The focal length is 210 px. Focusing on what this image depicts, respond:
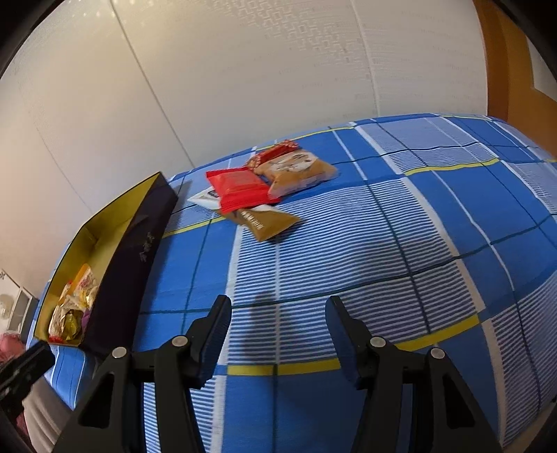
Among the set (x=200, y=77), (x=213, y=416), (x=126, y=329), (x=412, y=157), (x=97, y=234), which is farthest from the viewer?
(x=97, y=234)

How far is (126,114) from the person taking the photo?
0.976 feet

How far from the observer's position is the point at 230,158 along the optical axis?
346 millimetres

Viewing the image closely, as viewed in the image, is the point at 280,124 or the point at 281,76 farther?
the point at 280,124

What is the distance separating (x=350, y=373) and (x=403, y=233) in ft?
0.374

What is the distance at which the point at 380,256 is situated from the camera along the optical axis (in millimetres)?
138

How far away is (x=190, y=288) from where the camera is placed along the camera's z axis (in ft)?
0.580

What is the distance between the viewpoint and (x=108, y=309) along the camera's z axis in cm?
13.9

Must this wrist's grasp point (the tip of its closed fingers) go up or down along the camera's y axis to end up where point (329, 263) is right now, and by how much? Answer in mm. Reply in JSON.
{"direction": "up", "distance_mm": 23}

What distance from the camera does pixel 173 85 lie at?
10.94 inches

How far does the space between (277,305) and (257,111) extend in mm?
342

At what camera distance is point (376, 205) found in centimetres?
17.0

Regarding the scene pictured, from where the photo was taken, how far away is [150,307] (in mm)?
177

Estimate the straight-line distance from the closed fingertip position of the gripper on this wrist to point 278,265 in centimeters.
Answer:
4.0

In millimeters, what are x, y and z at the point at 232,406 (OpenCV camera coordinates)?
(-28, 100, 102)

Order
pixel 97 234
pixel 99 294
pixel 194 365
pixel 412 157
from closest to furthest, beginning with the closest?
pixel 194 365 → pixel 99 294 → pixel 412 157 → pixel 97 234

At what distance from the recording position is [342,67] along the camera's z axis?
0.878 ft

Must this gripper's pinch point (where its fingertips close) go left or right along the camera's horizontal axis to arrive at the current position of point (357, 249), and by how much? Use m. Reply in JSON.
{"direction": "right", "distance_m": 0.058}

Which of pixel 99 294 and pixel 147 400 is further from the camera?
pixel 99 294

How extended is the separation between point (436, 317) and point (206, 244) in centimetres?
20.5

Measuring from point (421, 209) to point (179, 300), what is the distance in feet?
0.734

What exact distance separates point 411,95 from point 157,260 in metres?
0.519

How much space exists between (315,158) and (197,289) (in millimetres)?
168

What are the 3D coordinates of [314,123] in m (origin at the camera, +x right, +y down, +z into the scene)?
(0.069, -0.226, 0.352)

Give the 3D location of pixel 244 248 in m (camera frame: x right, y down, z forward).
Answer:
(-0.029, 0.004, 0.188)

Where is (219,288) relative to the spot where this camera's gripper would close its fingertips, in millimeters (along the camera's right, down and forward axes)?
(-48, -1, 38)

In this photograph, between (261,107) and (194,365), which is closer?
(194,365)
